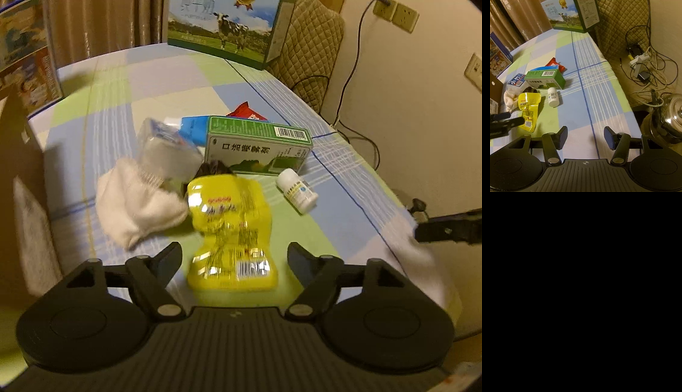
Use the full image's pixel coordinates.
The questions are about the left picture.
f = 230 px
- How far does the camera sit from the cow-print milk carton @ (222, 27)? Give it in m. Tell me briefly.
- I'd estimate 0.402 m.
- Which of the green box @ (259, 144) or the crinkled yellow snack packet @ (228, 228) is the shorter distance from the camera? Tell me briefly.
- The crinkled yellow snack packet is closer.
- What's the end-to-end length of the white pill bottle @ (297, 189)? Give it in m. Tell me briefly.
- close to 0.053 m
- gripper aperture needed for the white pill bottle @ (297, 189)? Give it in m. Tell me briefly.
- 0.028 m
